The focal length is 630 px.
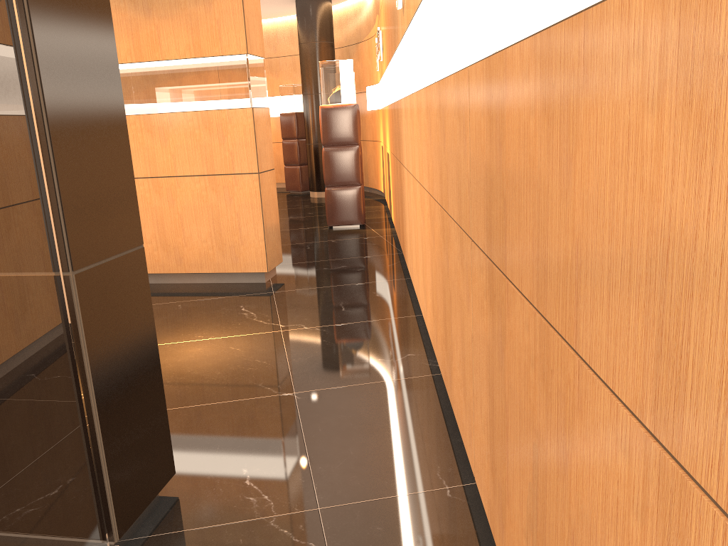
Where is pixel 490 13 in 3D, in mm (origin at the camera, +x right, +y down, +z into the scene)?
(306, -626, 1522)

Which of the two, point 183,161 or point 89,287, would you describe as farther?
point 183,161

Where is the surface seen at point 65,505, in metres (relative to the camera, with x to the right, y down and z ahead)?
(-0.82, 0.64, 1.74)

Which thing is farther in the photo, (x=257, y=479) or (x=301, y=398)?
(x=301, y=398)

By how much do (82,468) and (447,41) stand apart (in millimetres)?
1851

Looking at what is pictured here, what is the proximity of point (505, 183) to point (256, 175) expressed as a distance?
154 inches

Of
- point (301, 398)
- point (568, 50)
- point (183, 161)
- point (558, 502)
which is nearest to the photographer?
point (568, 50)

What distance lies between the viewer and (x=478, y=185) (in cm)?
178

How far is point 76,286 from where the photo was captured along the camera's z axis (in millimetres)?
1809

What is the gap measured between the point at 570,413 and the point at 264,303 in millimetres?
3863

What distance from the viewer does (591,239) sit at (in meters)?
0.91

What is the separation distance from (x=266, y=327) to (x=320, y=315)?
41 centimetres

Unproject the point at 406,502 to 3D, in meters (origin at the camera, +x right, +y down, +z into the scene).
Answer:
(0.15, 0.81, 2.21)

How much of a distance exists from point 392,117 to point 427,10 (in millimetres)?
3611

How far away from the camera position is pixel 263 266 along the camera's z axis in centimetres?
530

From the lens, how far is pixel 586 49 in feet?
2.91

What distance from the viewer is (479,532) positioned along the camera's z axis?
6.68ft

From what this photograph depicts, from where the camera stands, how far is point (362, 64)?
1095 cm

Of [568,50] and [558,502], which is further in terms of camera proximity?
[558,502]

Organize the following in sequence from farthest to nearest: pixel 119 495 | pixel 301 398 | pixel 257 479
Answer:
pixel 301 398
pixel 257 479
pixel 119 495

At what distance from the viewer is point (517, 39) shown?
129 cm

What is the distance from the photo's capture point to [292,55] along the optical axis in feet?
40.7

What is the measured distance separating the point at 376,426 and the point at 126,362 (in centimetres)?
116
